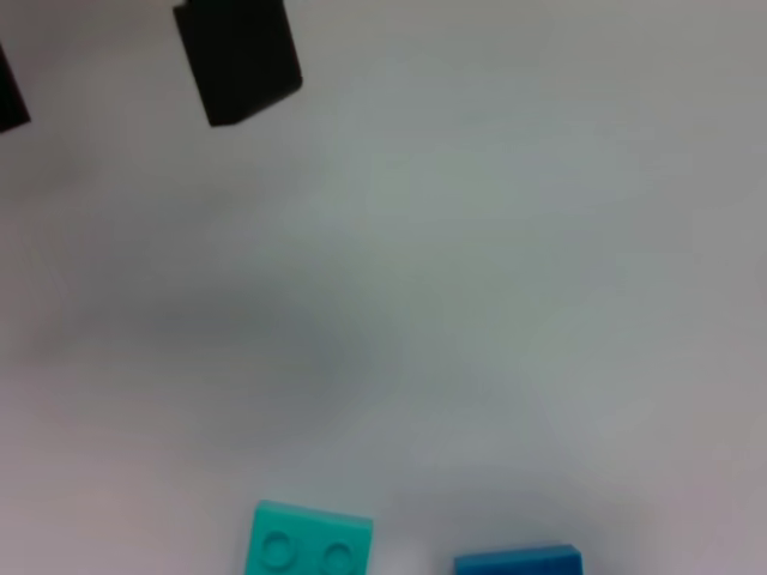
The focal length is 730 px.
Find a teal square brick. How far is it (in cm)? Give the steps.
Position in the image: (294, 539)
Edge pixels: (251, 536), (368, 556)
Span in pixels = sqrt((368 - 251)^2 + (556 - 536)^2) = 119 px
Physical span ≈ 3.1 cm
Depth = focal length * physical span / span in pixels = 730 * 3.1 / 119 = 19.0 cm
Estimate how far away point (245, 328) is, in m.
0.20
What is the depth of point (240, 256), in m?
0.20
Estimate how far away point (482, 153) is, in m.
0.21
